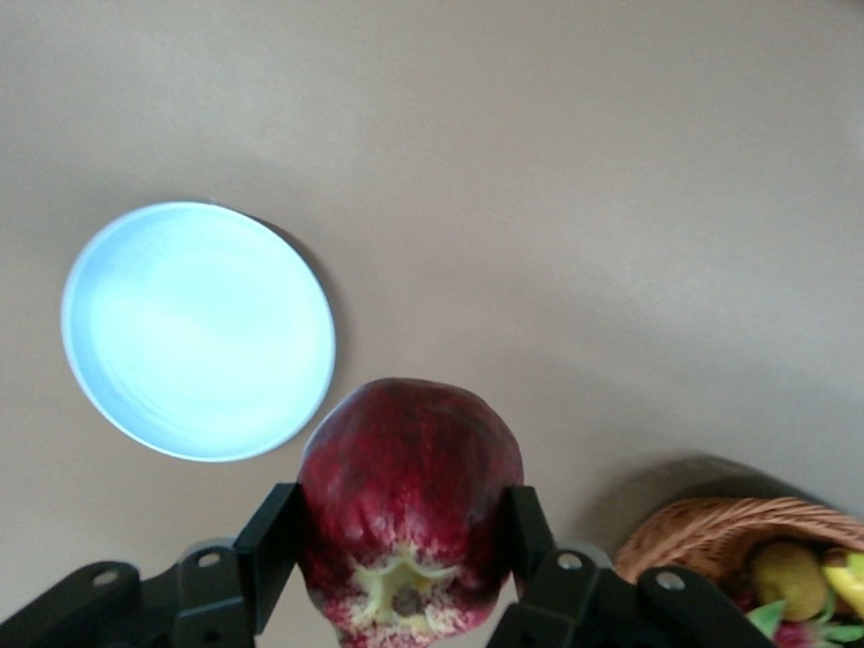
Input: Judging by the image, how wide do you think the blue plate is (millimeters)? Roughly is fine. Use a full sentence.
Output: Side to side, the width of the blue plate is about 201mm.
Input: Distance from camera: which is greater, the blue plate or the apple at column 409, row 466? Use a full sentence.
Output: Of the blue plate and the apple at column 409, row 466, the one sitting further away is the blue plate.
